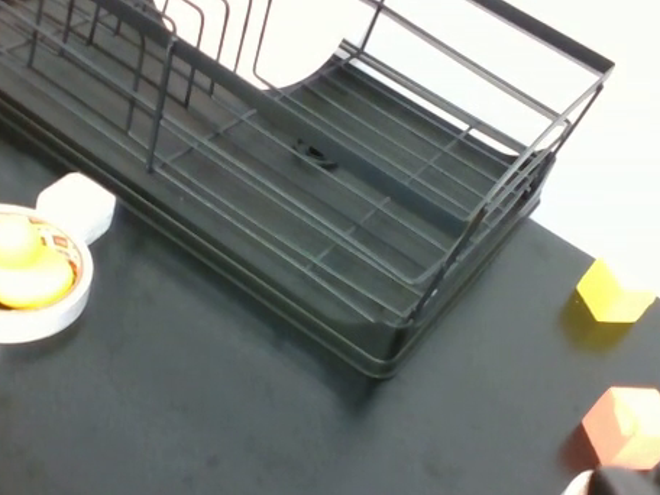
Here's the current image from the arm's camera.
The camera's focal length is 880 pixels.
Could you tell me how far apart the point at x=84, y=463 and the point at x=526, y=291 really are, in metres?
In the real scene, the point at x=84, y=463 and the point at x=526, y=291 are separated by 0.368 metres, point to point.
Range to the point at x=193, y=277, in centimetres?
In this image, the depth of the point at x=193, y=277 is roughly 56.8 centimetres.
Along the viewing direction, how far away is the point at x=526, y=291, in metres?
The point at x=526, y=291 sits 0.675 metres from the camera.
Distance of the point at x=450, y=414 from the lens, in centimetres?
From the lens, the point at x=450, y=414 is about 55.4 centimetres away.
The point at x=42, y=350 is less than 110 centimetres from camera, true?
yes
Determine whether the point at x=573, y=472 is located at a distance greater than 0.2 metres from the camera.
yes
